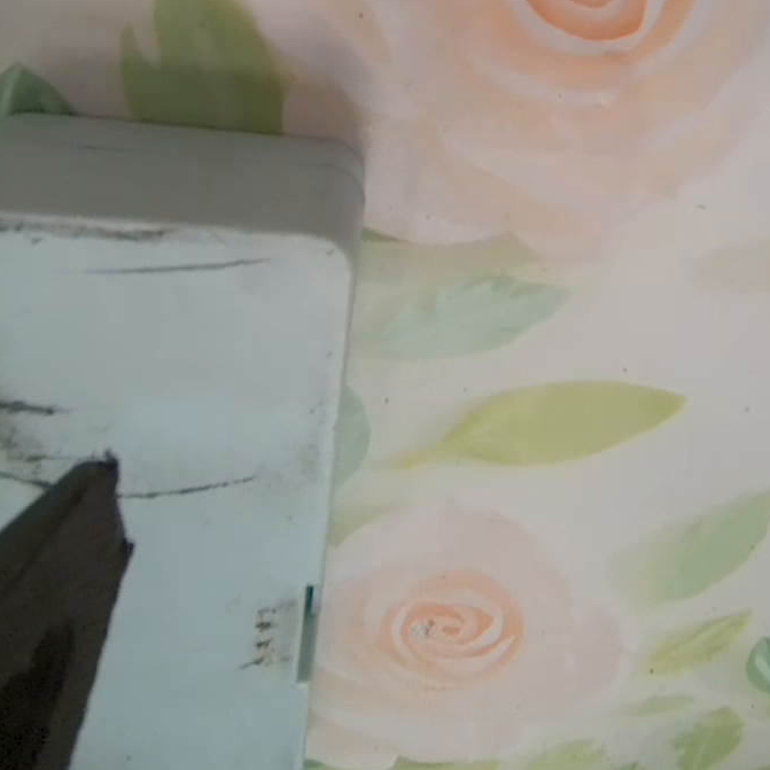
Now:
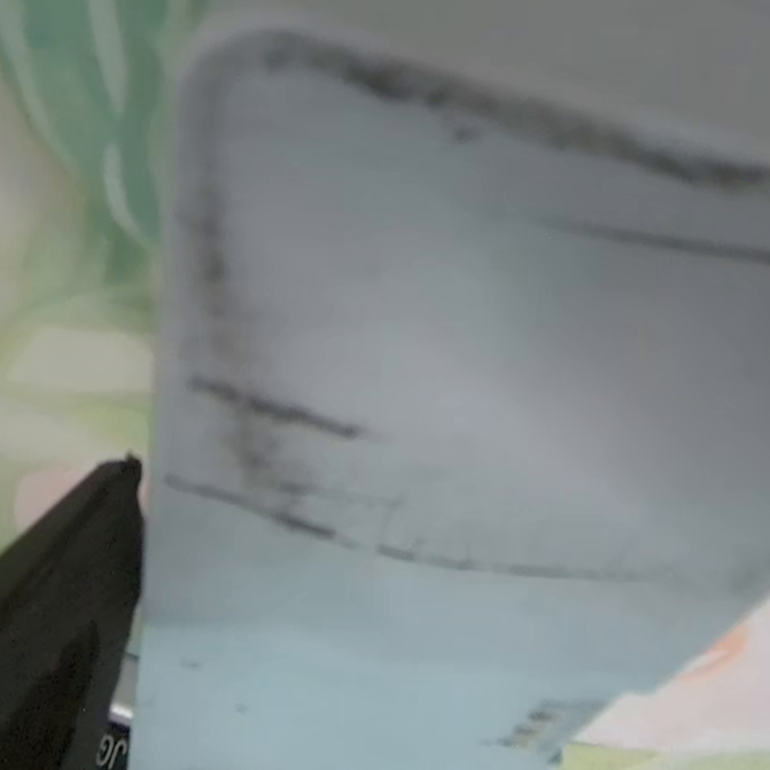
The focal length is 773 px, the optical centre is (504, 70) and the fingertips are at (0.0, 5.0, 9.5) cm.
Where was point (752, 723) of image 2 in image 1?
[555, 711]
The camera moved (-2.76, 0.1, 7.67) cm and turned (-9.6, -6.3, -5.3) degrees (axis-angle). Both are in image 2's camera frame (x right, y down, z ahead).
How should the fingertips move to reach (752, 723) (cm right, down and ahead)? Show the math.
Match in image 1: (555, 711)
Lens distortion: small
Without the rotation = (555, 711) rotated by (9.6, 6.3, 5.3) degrees = (583, 527)
Parallax in y = 527 - 723 = -196 px
Pixels from centre = 527 - 70 = 457 px
Depth = (focal length * move down - pixels from centre * move ahead) / parallax = (773 * 0.1 - 457 * 7.67) / (-196) = (77.3 - 3505.19) / (-196) = -3427.89 / (-196) = 17.5 cm
Right of the camera ~ 5.6 cm
Down from the camera ~ 13.9 cm
Offset = (right, down, depth) - fingertips = (5.6, 13.9, 17.5) - (0.0, 5.0, 9.5) = (5.6, 8.9, 8.0) cm
Between the fingers? no
